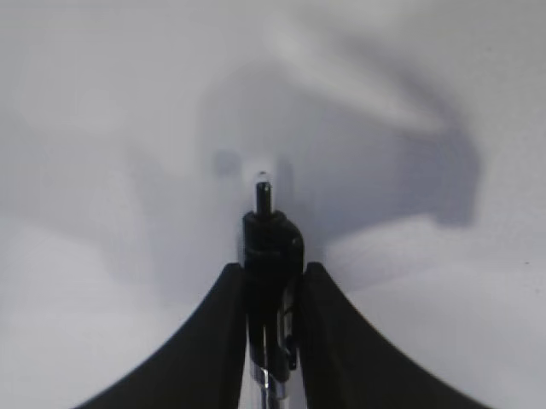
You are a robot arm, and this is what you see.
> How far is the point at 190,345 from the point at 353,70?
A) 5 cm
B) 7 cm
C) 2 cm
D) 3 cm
B
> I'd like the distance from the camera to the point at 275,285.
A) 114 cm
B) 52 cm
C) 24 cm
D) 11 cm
D
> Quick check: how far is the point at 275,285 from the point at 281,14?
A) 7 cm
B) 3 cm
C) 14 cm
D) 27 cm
A
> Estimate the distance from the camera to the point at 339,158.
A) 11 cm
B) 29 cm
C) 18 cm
A
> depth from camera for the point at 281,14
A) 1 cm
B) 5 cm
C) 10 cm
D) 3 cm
C
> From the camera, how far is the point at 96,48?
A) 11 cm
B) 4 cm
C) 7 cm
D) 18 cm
A
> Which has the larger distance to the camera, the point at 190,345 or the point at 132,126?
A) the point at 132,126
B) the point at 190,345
A
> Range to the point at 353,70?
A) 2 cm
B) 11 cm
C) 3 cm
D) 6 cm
B
